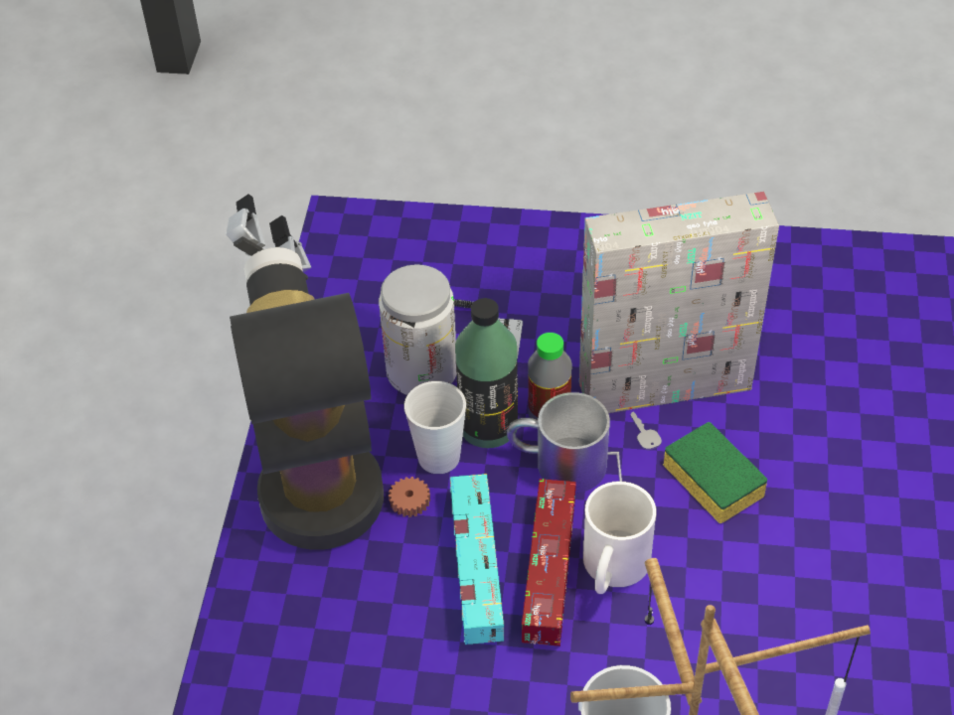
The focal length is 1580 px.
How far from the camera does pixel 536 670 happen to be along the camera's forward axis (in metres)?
1.666

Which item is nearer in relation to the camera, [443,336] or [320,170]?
[443,336]

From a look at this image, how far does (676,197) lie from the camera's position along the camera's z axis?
10.620 ft

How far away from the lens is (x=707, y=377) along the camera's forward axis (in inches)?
73.51

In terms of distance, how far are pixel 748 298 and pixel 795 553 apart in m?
0.288

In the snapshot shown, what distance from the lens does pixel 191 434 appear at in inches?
113.11

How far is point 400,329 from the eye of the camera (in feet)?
5.946

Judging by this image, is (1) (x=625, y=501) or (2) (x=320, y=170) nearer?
(1) (x=625, y=501)

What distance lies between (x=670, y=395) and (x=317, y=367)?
0.549 m

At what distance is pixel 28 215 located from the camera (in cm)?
325.1

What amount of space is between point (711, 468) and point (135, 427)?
1412 mm

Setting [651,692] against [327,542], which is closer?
[651,692]

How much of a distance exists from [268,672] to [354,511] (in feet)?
0.662

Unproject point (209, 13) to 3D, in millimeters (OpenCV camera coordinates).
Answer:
(-620, -798, 3670)

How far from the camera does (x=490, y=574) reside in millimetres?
1703

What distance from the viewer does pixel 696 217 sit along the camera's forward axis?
1.698 meters

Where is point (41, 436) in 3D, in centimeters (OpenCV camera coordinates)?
(-79.2, 14.4, 287.9)

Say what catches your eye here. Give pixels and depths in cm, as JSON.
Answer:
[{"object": "bottle", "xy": [548, 372], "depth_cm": 180.3}, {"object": "sponge", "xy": [715, 472], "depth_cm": 178.4}]
